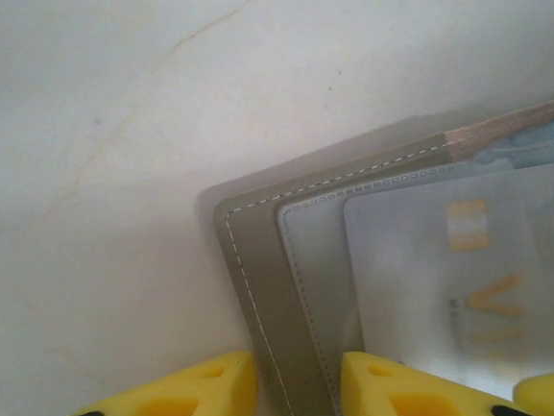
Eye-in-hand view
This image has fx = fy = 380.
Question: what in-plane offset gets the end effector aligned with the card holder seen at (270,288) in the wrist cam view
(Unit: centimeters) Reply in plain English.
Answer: The planar move that aligns the end effector with the card holder seen at (270,288) is 0.6 cm to the left and 1.9 cm up.

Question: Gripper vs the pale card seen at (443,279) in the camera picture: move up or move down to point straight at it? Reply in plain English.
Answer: Per the wrist feed, pointing the jaws at the pale card seen at (443,279) needs a move up.

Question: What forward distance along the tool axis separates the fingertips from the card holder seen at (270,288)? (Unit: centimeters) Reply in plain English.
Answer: In the gripper's forward direction, the gap from the tips to the card holder seen at (270,288) measures 0.8 cm.

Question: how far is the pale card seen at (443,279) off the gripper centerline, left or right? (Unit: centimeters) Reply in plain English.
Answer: To line the gripper up with the pale card seen at (443,279), it needs to move 3.8 cm to the right.

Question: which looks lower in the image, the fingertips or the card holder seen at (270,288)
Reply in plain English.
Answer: In the image, the fingertips appear lower than the card holder seen at (270,288).

